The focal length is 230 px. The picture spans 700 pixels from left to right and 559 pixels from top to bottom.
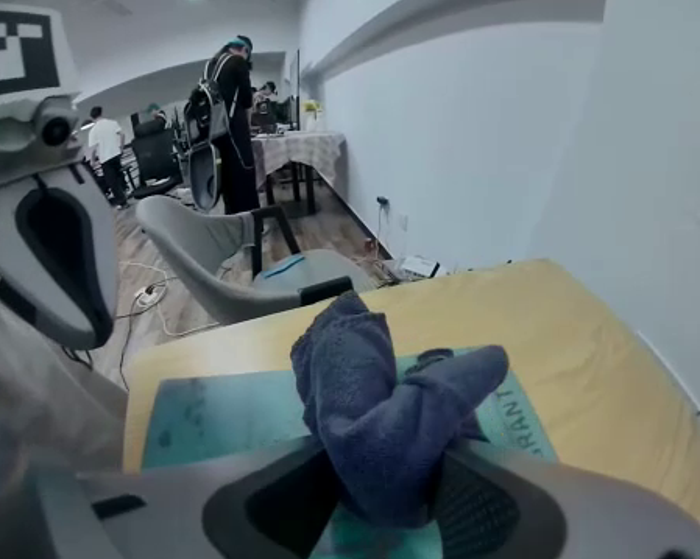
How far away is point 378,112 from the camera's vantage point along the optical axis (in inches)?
56.79

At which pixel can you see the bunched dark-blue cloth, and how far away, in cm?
(379,405), 8.4 cm

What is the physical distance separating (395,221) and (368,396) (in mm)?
1489

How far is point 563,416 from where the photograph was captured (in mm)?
134

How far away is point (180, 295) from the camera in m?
1.437

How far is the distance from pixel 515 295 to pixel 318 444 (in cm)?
29.1

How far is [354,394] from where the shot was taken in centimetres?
9.1

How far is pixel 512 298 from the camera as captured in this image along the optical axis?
0.253 metres

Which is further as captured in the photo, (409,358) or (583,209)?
(583,209)

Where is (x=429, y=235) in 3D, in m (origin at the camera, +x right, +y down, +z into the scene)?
(0.388, -0.224, 1.134)

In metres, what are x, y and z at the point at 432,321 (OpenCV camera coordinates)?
(0.083, 0.041, 0.225)

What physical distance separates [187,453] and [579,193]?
731mm

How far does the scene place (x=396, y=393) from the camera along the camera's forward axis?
0.088 m

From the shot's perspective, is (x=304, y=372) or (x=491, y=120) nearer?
(x=304, y=372)

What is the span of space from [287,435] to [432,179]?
114.7cm

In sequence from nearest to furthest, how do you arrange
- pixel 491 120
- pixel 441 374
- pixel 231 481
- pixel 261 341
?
pixel 231 481
pixel 441 374
pixel 261 341
pixel 491 120

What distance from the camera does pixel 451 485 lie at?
61 millimetres

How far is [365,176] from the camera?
1.812 meters
